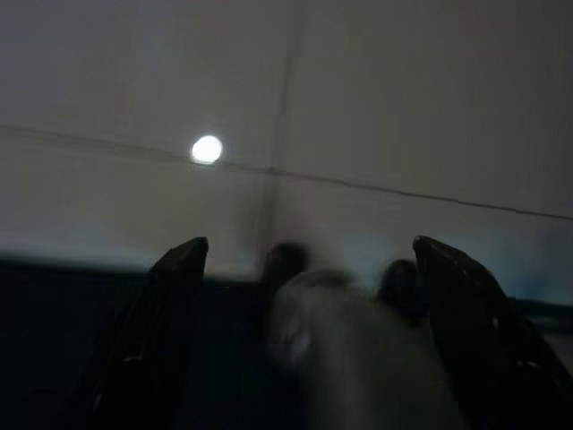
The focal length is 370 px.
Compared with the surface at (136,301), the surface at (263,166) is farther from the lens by 54.6 cm.
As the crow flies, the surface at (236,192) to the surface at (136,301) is 55.0 cm.
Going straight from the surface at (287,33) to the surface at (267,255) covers 37.5 cm.
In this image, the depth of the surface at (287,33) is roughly 60.0 cm.
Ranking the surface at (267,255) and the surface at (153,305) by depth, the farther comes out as the surface at (267,255).
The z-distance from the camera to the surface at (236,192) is 61.9 cm.
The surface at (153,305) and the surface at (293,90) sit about 58.8 cm from each other.
